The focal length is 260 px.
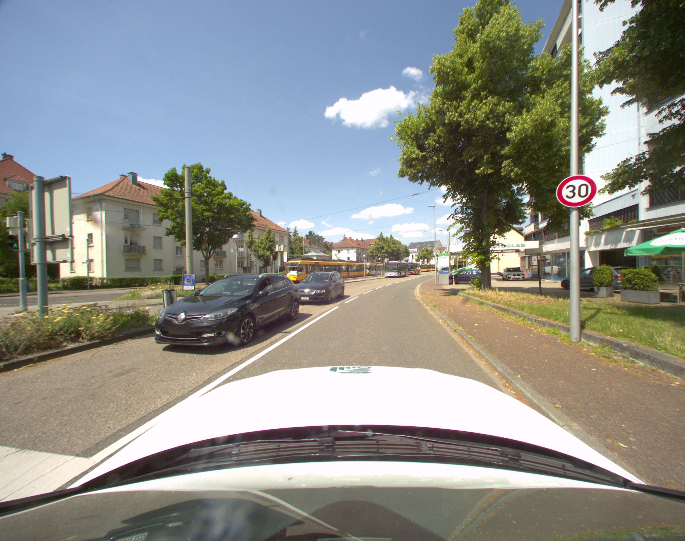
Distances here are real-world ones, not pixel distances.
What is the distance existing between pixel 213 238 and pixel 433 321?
25.1 m

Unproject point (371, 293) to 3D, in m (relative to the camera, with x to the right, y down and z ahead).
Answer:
(1.62, 1.60, 16.76)

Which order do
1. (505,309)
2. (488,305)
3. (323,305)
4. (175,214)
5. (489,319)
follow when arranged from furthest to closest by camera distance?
(175,214)
(323,305)
(488,305)
(505,309)
(489,319)

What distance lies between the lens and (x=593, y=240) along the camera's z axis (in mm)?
19745

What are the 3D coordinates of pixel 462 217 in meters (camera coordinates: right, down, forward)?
(5.71, -2.52, 12.74)

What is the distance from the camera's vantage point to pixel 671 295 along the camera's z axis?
32.8 ft

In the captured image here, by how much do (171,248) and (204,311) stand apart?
36.5m

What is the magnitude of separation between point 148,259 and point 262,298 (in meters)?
34.3

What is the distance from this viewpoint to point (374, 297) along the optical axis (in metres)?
14.5

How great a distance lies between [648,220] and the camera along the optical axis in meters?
13.3

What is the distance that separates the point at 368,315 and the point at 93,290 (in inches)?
1080

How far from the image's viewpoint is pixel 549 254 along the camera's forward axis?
28715 millimetres

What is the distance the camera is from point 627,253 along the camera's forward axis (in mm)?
10785

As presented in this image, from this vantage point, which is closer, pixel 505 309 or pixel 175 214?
pixel 505 309

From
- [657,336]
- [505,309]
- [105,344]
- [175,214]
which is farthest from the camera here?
[175,214]

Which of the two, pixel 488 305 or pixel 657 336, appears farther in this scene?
pixel 488 305

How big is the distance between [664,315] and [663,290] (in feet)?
18.3

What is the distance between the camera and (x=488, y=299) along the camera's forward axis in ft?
34.0

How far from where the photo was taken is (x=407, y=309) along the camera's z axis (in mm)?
9945

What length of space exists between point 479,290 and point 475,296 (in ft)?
5.04

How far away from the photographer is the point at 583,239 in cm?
2057

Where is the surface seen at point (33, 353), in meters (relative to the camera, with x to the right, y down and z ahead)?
(-5.47, 1.45, 4.47)

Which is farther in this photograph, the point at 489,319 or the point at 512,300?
the point at 512,300
